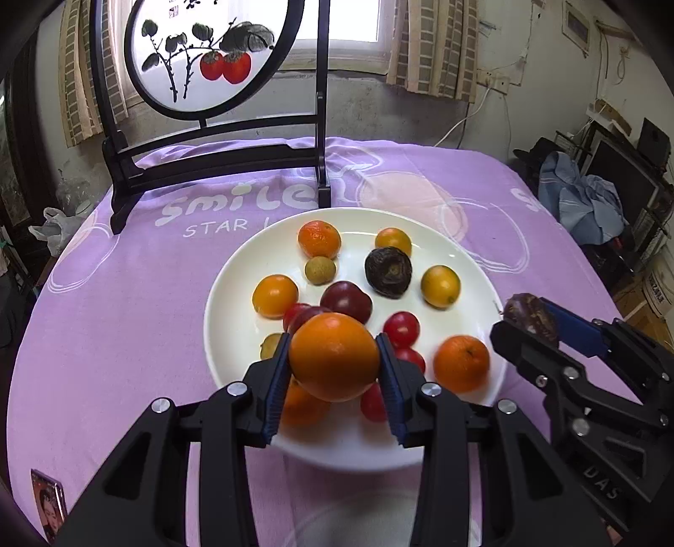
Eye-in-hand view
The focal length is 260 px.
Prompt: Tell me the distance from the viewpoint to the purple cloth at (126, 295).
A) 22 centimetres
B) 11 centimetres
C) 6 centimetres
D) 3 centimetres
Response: A

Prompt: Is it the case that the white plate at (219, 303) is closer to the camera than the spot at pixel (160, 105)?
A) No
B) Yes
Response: B

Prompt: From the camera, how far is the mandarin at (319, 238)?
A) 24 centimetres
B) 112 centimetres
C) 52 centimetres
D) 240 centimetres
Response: A

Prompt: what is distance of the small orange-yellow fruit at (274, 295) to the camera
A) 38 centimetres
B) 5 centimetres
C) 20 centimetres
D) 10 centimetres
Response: C

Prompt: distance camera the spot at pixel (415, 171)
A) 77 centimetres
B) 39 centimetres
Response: B

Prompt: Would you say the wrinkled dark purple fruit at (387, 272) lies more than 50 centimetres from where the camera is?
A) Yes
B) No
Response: B

